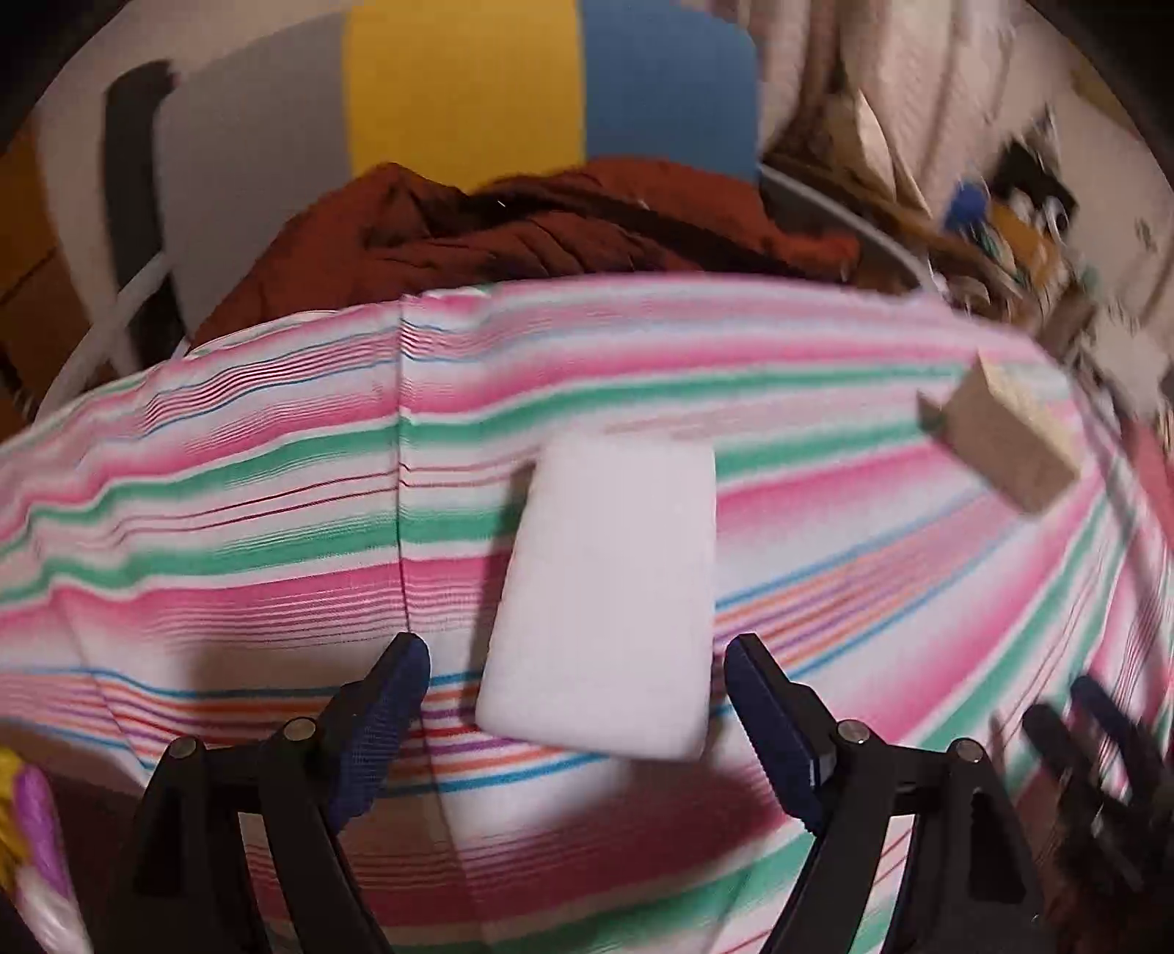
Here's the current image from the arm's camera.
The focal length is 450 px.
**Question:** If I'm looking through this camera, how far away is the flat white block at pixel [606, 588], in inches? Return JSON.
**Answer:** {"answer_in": 4.6}

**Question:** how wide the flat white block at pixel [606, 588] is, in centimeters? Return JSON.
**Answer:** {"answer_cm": 5.7}

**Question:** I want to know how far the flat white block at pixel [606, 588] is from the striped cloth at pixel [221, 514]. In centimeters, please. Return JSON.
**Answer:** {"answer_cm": 15.2}

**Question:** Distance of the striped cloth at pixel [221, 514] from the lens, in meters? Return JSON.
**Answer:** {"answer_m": 0.139}

